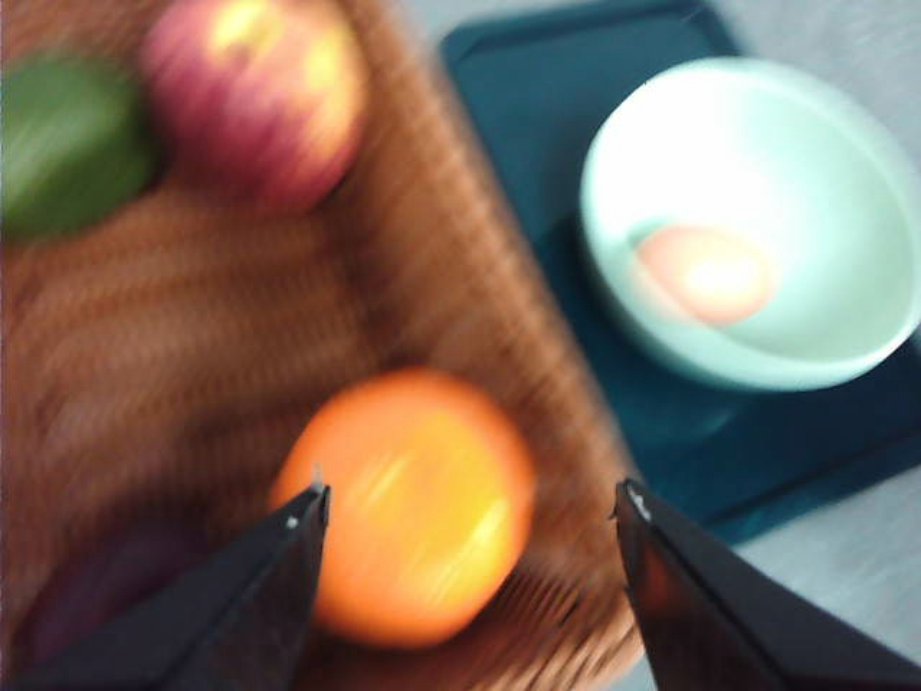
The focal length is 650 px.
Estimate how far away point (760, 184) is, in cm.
31.4
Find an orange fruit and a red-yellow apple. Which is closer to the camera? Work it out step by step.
Orange fruit: at (418, 504), depth ≈ 18.1 cm
Red-yellow apple: at (259, 94), depth ≈ 20.9 cm
Comparison: 18.1 < 20.9
Answer: orange fruit
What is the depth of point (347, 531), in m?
0.178
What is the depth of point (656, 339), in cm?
25.0
